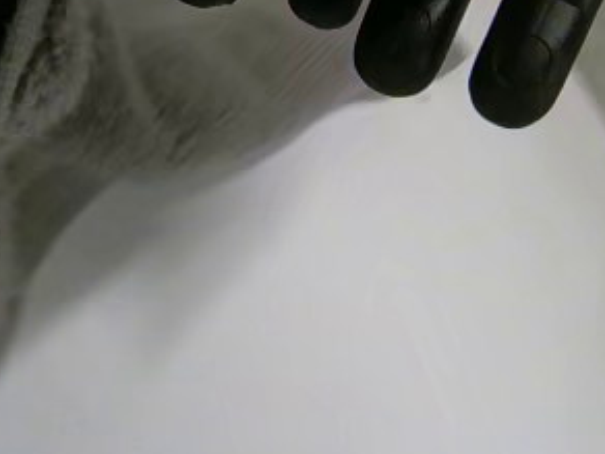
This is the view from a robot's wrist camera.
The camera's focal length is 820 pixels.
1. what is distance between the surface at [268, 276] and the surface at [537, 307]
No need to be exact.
~7in
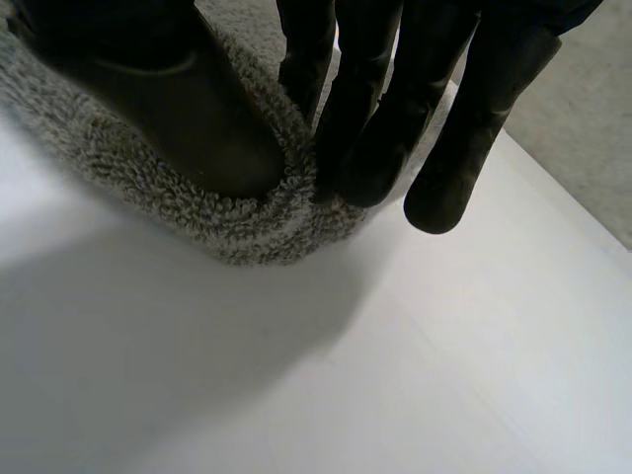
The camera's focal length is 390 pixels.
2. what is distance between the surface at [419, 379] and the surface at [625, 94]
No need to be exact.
~22in
